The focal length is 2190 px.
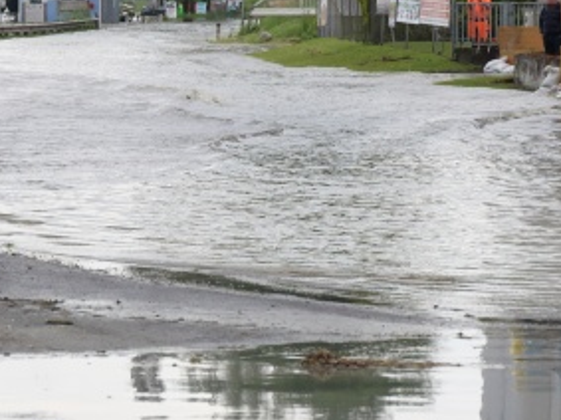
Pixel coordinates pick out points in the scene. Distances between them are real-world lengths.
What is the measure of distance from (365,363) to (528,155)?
1557 centimetres

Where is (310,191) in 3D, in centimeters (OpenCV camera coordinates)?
(28, -18, 2040)

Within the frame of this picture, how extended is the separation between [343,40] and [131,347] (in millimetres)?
55321

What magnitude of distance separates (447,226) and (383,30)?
43.7 meters

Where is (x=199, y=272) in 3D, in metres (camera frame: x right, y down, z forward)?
(-0.52, 0.40, 13.89)

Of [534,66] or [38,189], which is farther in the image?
[534,66]

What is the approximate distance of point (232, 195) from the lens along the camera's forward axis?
20.0 meters

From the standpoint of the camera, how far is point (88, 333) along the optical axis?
34.8 feet

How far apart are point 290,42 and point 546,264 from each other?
61.8 m

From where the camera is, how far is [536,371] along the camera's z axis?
9529mm

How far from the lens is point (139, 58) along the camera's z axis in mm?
61319

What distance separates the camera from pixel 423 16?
54.0 m

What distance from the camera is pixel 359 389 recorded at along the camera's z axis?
8933 mm

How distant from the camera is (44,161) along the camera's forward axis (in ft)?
79.1

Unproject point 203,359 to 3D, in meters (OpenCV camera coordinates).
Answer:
(-0.35, 0.67, 9.79)

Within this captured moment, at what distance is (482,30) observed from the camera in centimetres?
5061

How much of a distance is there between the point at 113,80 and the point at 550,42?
9275mm

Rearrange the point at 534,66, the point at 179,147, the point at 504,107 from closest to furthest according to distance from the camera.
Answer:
the point at 179,147 → the point at 504,107 → the point at 534,66

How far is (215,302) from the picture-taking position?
40.0ft

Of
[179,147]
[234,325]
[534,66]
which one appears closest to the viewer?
[234,325]

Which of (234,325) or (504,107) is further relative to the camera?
(504,107)

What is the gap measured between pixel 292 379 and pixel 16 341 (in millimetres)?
1649

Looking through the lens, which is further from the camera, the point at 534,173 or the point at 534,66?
the point at 534,66
